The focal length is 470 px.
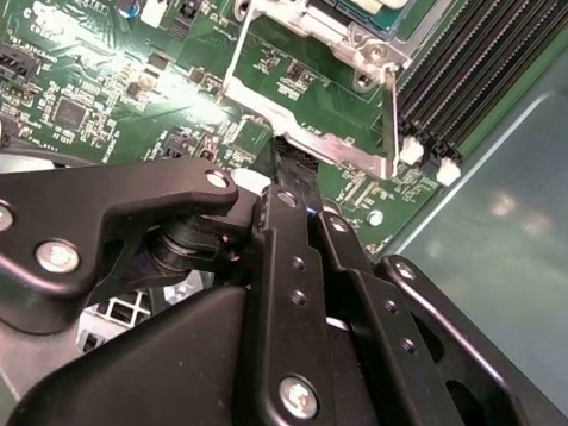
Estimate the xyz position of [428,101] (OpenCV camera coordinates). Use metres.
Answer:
(0.059, -0.046, 0.198)

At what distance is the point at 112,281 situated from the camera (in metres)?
0.097

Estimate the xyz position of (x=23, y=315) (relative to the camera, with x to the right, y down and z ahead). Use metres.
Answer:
(-0.037, 0.015, 0.064)

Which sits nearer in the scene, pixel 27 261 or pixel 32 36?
pixel 27 261

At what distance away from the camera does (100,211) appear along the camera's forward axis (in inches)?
3.23

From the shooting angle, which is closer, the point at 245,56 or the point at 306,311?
the point at 306,311

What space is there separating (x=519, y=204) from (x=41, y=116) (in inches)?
7.79

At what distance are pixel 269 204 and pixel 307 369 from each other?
54 mm

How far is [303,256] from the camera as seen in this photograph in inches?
3.96

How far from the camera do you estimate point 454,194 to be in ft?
0.727

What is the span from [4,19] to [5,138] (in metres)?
0.047

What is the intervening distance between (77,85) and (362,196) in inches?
5.37

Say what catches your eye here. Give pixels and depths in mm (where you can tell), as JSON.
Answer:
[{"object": "green motherboard", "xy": [49, 55], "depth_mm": 179}, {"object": "thin wire locking lever", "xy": [392, 107]}, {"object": "silver cpu cover", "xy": [330, 29], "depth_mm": 177}]

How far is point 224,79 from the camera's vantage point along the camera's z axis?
190mm

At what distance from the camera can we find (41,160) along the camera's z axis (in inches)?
8.54

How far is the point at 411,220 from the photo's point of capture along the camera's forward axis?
23.7 cm

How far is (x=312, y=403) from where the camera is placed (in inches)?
2.58
